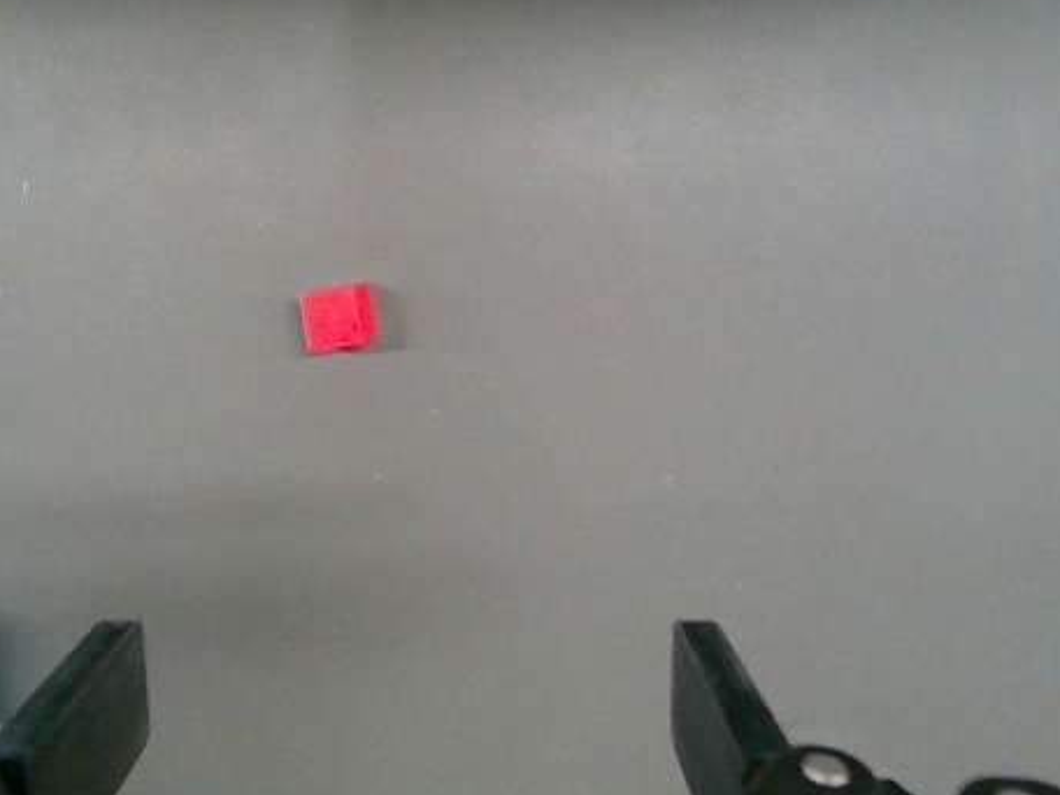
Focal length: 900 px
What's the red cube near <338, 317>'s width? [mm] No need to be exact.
43 millimetres

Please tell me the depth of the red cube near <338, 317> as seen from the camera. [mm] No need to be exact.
552 millimetres

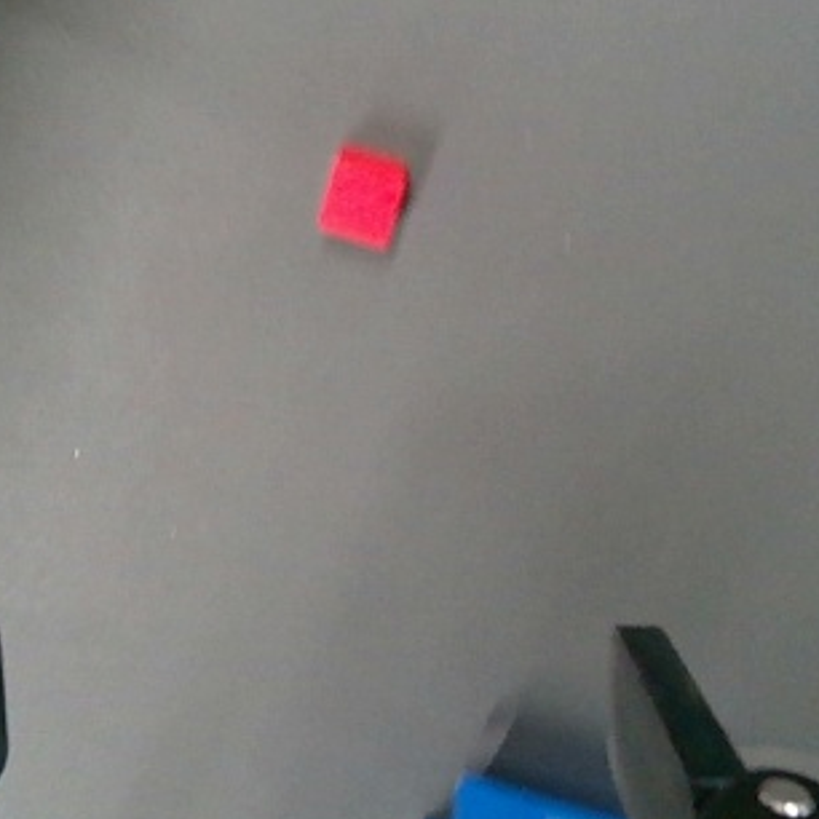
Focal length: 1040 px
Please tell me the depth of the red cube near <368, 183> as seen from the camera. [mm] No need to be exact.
522 millimetres

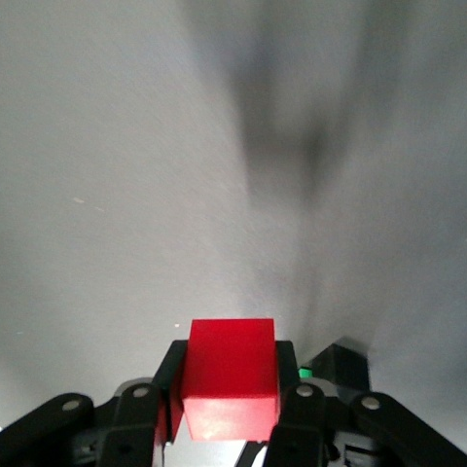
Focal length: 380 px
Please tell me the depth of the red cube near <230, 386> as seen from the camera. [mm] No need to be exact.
130 millimetres

